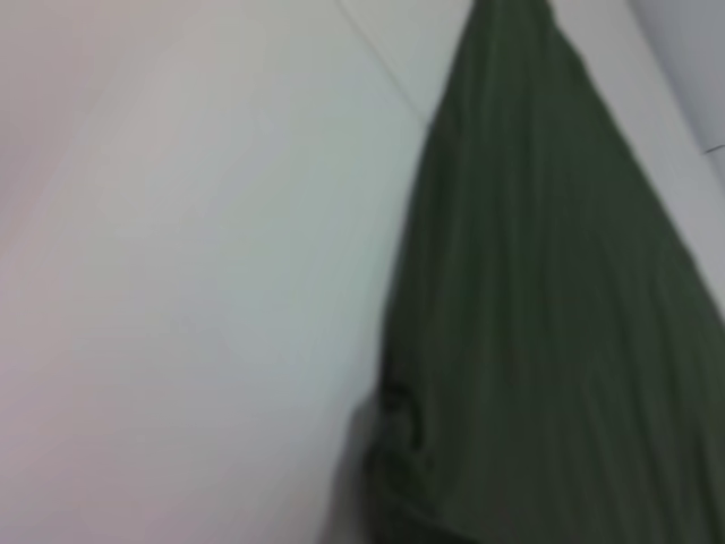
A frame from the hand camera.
> What's the z-distance of the bare worktop located at <182, 261> from the camera?
(1) 192 millimeters
(2) 49 millimeters
(3) 97 millimeters
(4) 380 millimeters
1
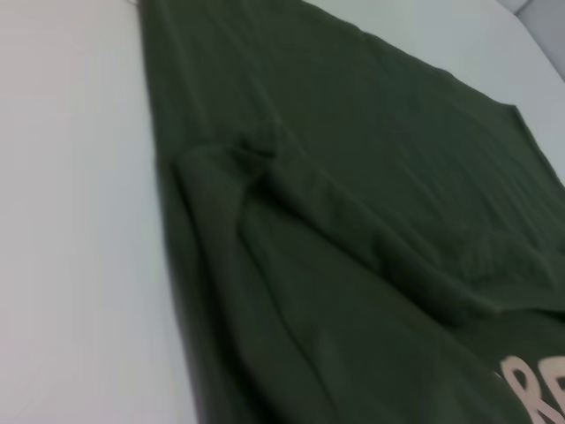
> What's the z-distance of the spot at <275, 399> from the camera?
(1) 423 millimeters
(2) 209 millimeters
2
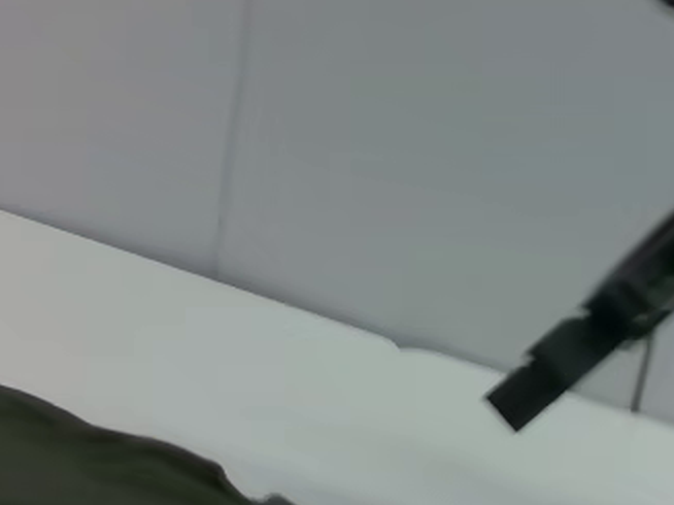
> What's the z-distance of the pale wall located at <310, 58> from the camera?
(1) 520 millimeters
(2) 277 millimeters
(3) 1822 millimeters
(4) 973 millimeters
4
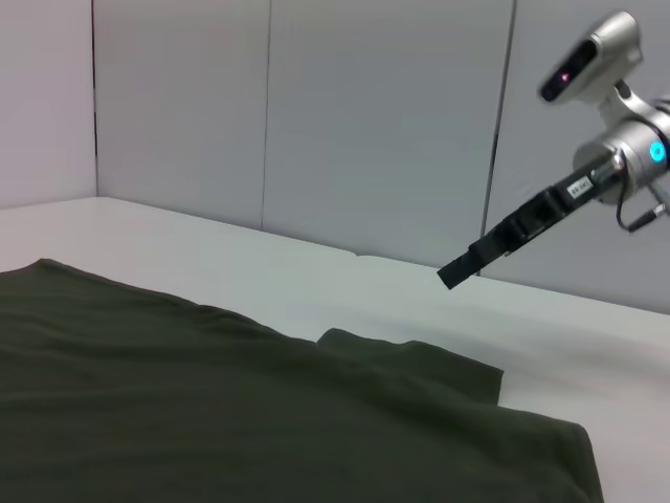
> What's the z-distance of the cloth located at <208, 419> from the camera?
(1) 883 millimeters
(2) 468 millimeters
2
